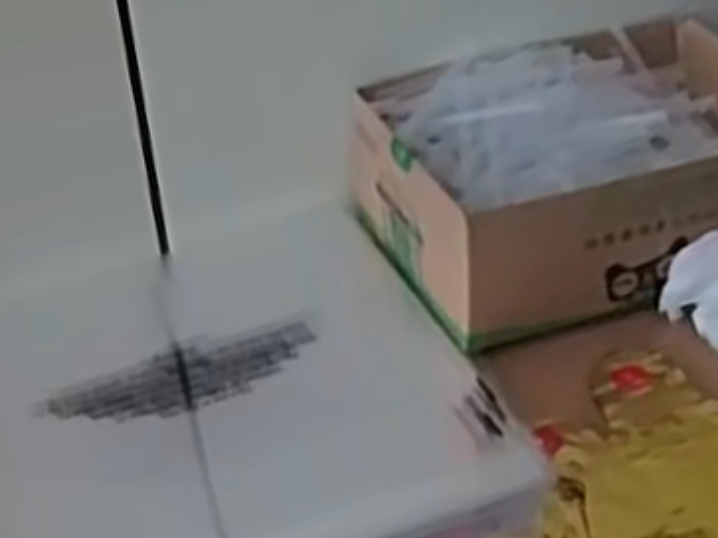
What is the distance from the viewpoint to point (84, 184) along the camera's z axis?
75.7 cm

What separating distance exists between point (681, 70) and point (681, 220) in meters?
0.125

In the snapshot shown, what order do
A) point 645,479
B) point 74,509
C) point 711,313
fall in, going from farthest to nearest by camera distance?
point 74,509, point 711,313, point 645,479

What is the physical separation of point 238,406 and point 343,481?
69 mm

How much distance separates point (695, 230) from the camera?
1.923ft

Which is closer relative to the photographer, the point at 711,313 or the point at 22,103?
the point at 711,313

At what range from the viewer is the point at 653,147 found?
0.629 m

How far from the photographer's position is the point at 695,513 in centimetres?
51.1

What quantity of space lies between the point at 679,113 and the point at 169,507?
329 millimetres

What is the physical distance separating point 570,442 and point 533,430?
16 mm

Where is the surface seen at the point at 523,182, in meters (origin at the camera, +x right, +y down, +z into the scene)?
(0.071, -0.037, 0.590)

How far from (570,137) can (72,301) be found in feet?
0.964

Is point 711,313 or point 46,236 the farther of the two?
point 46,236

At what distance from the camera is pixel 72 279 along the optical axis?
737 millimetres

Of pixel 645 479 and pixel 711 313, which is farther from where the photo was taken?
pixel 711 313

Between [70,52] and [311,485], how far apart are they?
0.904 ft

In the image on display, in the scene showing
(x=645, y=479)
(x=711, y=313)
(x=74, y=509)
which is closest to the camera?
(x=645, y=479)

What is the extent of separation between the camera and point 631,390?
0.559 meters

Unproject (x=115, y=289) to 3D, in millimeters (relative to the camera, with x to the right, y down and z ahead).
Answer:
(-131, 11, 737)

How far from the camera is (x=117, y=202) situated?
29.78 inches

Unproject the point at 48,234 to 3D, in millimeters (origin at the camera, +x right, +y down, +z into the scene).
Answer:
(-169, -19, 745)

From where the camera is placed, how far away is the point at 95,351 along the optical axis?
72.7 cm

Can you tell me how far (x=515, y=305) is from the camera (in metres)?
0.573
